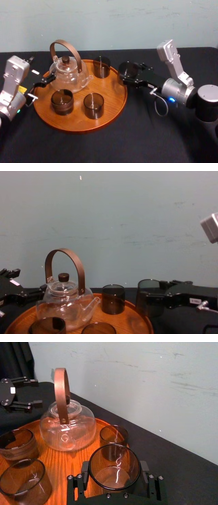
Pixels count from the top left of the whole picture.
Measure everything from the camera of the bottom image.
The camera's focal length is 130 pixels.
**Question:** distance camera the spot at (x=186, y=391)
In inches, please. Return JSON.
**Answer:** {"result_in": 12.4}

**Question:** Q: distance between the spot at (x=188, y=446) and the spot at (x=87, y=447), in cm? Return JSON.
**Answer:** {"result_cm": 27.2}

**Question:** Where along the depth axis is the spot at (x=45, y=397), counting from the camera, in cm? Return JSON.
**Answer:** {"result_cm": 60.0}

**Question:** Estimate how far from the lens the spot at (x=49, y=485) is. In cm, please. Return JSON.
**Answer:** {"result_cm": 24.1}

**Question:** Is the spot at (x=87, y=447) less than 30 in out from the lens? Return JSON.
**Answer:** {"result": true}

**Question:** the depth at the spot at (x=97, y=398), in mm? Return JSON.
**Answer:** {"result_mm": 554}

